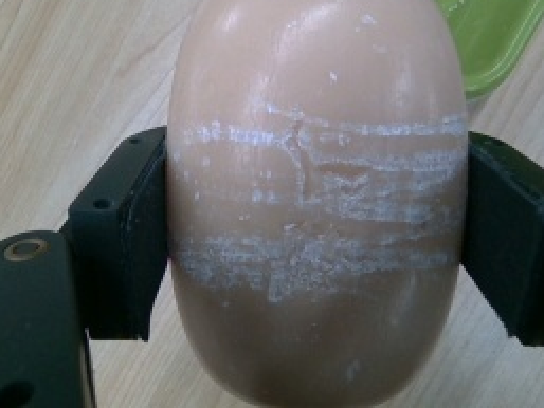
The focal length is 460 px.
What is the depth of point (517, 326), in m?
0.072
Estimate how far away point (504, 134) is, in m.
0.181
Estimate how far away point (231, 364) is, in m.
0.081
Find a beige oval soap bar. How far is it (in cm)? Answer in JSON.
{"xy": [316, 138], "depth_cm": 7.2}
